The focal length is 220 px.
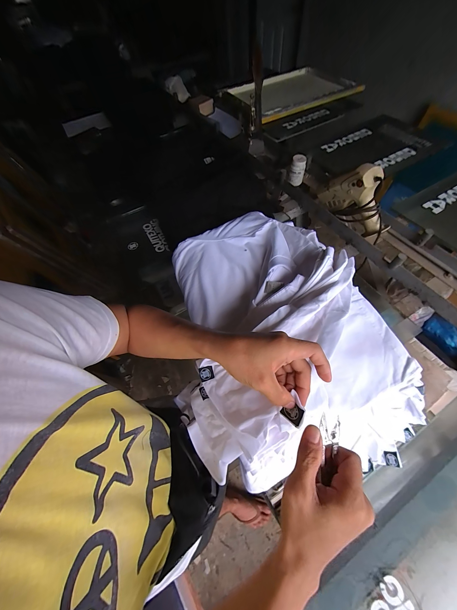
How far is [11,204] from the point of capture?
136.1cm

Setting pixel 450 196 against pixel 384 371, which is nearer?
pixel 384 371

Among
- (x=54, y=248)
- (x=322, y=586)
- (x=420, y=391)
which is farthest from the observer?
(x=54, y=248)

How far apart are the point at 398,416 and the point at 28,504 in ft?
1.828

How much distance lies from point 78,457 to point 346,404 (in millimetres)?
409

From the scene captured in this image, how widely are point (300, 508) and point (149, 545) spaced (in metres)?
0.257

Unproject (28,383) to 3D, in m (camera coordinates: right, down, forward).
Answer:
(-0.174, 0.069, 0.189)

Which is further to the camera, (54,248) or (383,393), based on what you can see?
(54,248)

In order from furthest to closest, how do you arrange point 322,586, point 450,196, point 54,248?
point 54,248
point 450,196
point 322,586

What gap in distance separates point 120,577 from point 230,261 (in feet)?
1.779

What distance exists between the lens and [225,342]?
26.3cm

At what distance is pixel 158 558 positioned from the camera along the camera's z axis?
30.6cm

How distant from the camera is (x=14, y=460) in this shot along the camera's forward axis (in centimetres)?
16.6

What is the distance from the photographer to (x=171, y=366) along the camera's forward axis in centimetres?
149.2

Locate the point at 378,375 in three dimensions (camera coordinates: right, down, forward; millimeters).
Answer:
(291, 138, 412)

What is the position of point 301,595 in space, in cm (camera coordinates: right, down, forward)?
(6.8, 26.9, 19.3)

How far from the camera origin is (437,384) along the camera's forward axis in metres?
1.046

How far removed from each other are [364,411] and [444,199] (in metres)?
1.013

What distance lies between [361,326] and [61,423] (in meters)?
0.519

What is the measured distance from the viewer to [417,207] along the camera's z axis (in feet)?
2.809

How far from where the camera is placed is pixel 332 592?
346mm

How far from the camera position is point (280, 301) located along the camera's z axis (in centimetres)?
44.5

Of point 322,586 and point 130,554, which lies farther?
point 322,586
